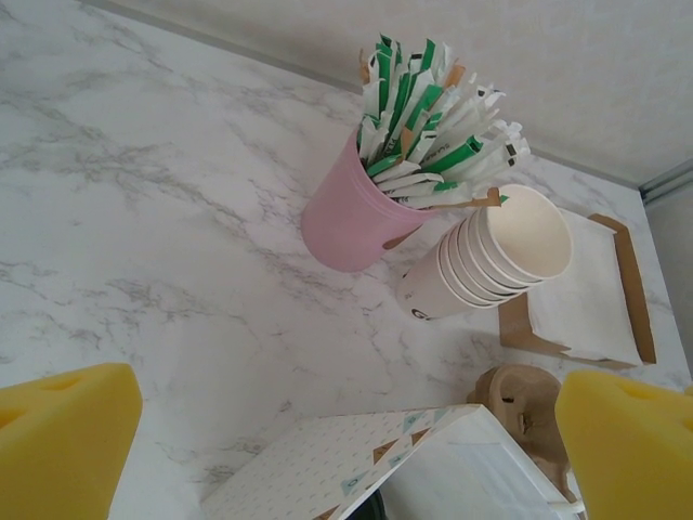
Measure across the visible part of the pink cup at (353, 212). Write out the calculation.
Real size ≈ 9.5 cm
Opposite edges: (322, 182), (390, 248)
Apparent size = √((390 - 322)² + (248 - 182)²) = 95 px
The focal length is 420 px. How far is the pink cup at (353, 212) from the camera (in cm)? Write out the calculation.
Depth = focal length × real size / apparent size = 420 × 9.5 / 95 = 42.0 cm
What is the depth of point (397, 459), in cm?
17.5
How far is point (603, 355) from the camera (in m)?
0.540
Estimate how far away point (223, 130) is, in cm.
49.8
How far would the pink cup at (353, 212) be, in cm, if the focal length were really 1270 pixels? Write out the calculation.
Depth = focal length × real size / apparent size = 1270 × 9.5 / 95 = 127.0 cm
